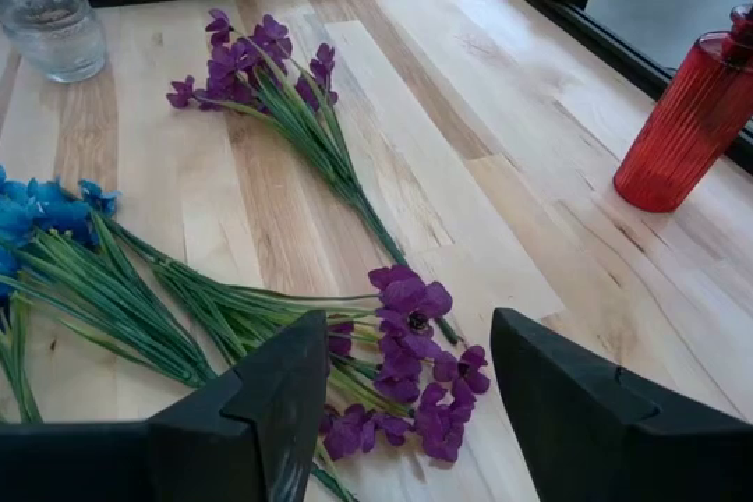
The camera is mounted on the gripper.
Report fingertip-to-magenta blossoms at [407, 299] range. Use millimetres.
85
